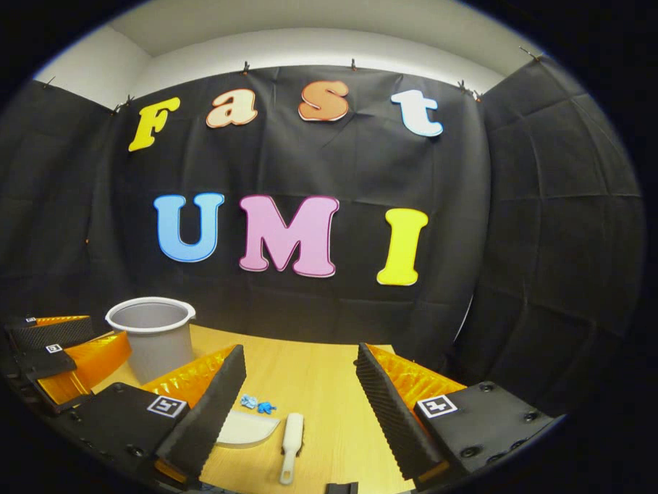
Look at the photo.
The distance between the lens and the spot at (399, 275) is 70 cm.
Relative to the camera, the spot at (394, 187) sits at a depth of 65 cm.
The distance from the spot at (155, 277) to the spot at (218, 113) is 72 cm.
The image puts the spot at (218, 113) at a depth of 62 cm.
